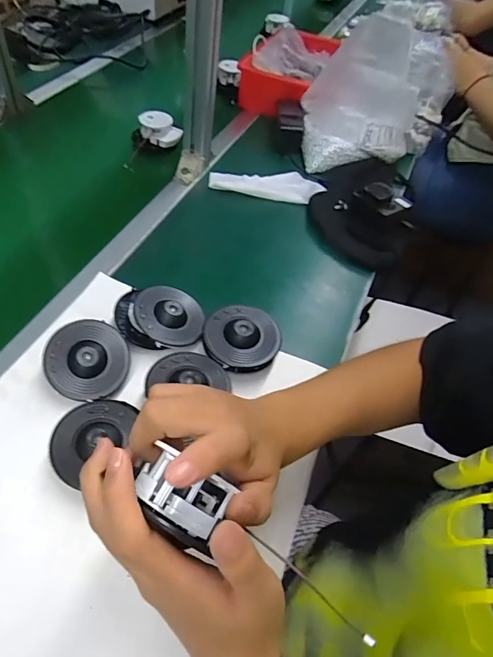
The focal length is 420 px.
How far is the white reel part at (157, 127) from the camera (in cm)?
82.2
